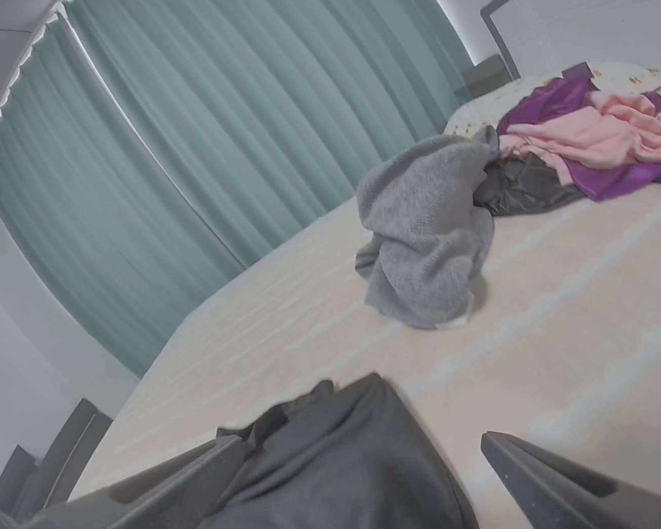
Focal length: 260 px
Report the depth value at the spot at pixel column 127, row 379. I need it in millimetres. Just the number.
1874
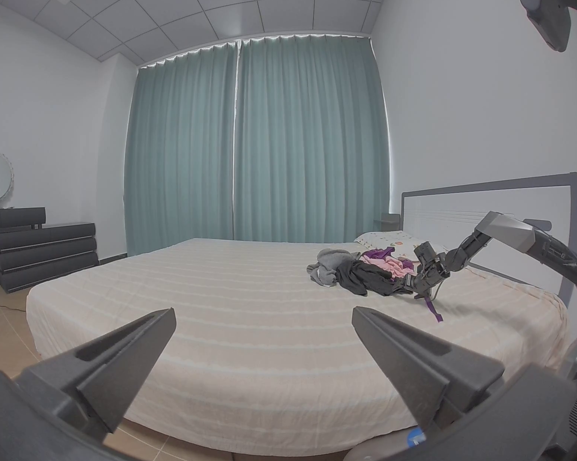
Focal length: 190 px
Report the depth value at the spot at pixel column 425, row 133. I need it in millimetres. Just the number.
1226
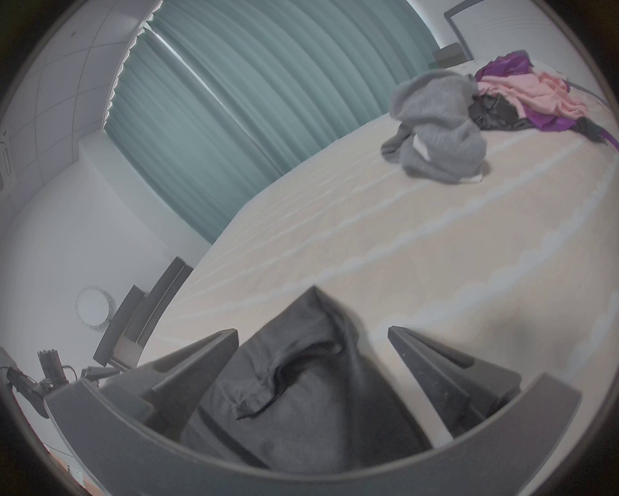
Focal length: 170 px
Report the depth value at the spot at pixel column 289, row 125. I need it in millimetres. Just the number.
1156
